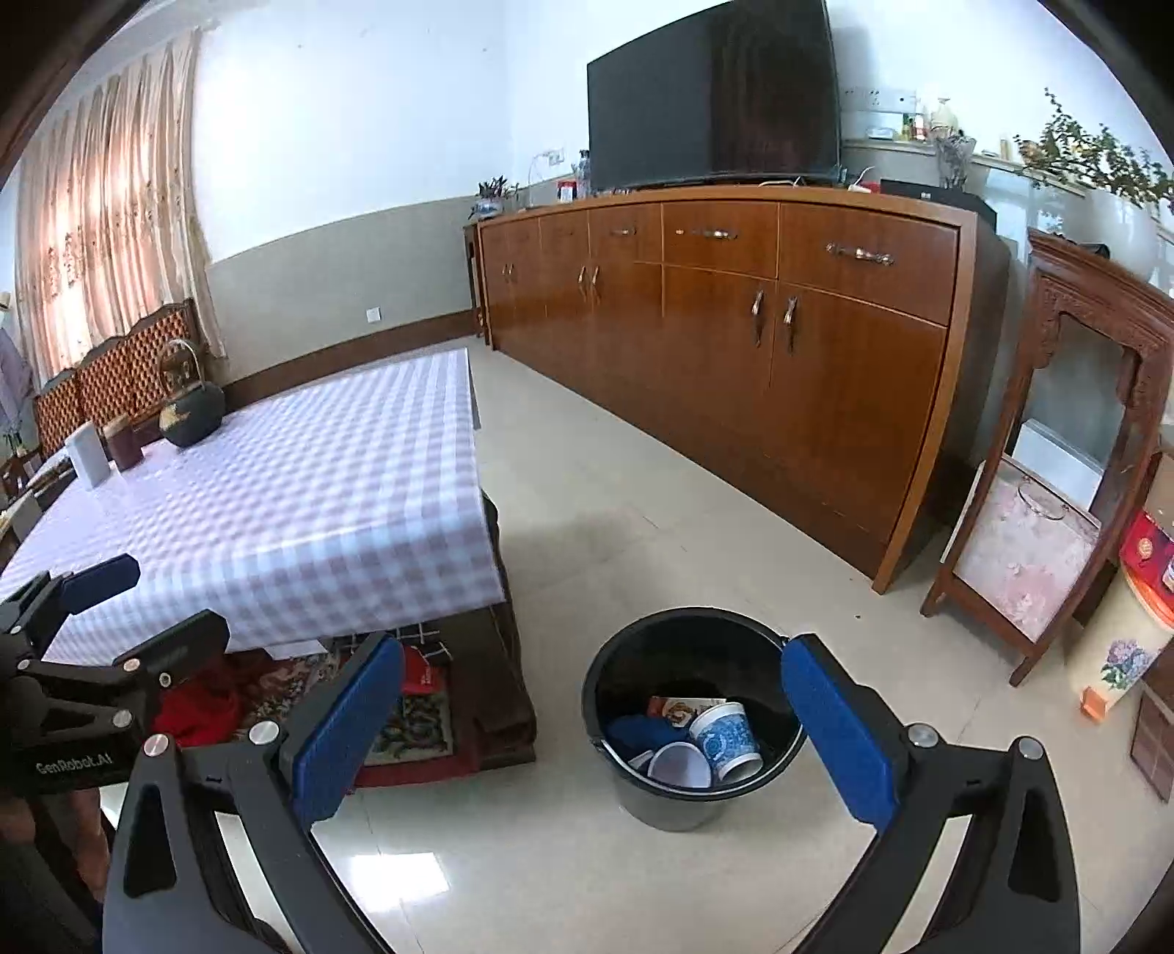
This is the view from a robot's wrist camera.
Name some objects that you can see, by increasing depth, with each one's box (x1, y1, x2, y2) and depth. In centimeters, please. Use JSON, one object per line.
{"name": "blue patterned paper cup", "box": [689, 702, 763, 784], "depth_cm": 45.8}
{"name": "white cup", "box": [648, 741, 712, 789], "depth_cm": 46.1}
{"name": "black bucket", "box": [582, 608, 806, 831], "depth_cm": 54.5}
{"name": "wooden sideboard cabinet", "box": [478, 186, 1009, 592], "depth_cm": 76.1}
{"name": "green potted plant", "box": [469, 175, 517, 220], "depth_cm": 218.3}

